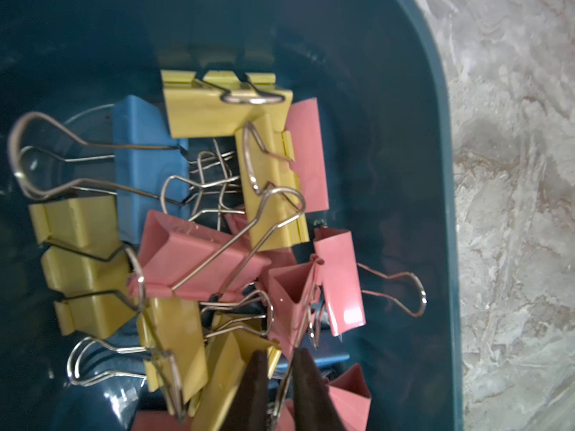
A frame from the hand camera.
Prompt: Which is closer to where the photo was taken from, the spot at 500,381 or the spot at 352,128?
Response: The spot at 352,128

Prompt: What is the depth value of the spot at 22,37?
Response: 6.4 cm

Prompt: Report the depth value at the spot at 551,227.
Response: 25.2 cm

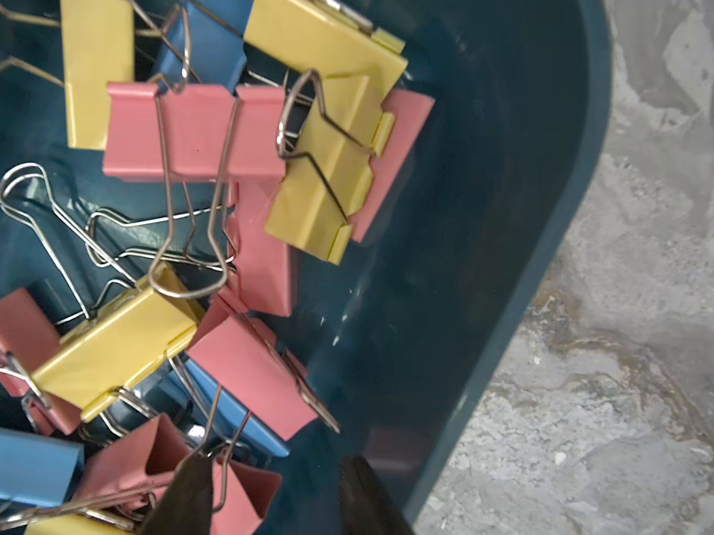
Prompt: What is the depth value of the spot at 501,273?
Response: 10.8 cm

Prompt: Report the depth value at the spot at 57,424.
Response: 12.2 cm

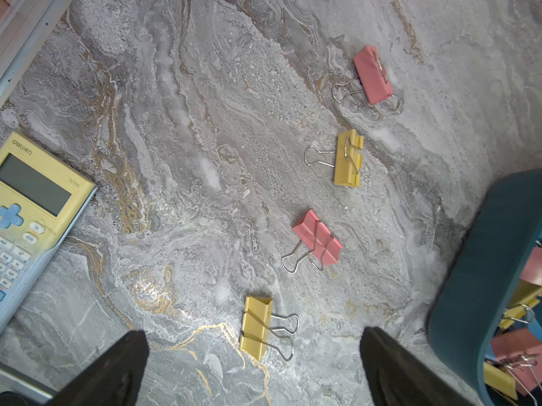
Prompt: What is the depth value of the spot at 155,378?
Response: 20.9 cm

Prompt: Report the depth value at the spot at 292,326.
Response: 23.7 cm

